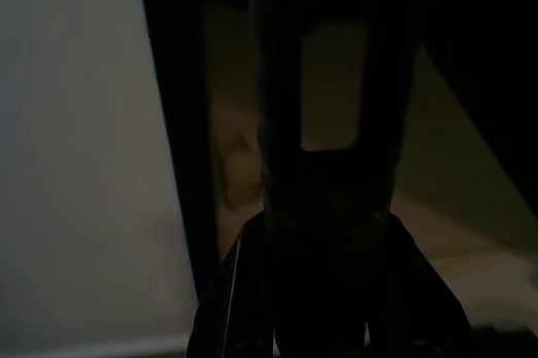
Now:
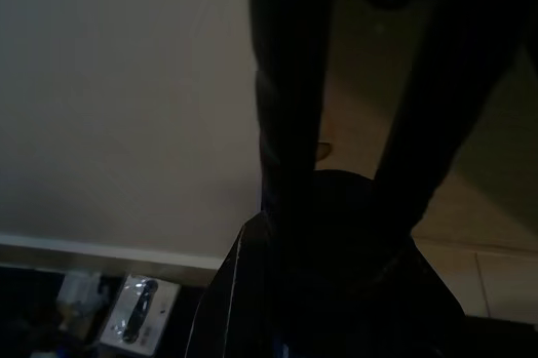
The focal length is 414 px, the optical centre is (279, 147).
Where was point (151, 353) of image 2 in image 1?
out of view
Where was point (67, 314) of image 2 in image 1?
out of view
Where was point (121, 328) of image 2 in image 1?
out of view
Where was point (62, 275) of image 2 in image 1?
out of view
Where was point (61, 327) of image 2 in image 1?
out of view
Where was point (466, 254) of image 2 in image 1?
hidden
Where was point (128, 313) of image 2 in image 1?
out of view
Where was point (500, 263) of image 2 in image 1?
[450, 270]
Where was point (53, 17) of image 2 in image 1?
out of view
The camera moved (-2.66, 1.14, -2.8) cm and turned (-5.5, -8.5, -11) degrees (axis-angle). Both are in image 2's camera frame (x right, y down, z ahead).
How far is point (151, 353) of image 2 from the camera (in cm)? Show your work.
Same point in image 1: out of view, so can't triangulate
Depth ≈ 63.6 cm
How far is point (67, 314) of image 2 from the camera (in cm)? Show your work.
Same point in image 1: out of view, so can't triangulate
Depth ≈ 66.9 cm
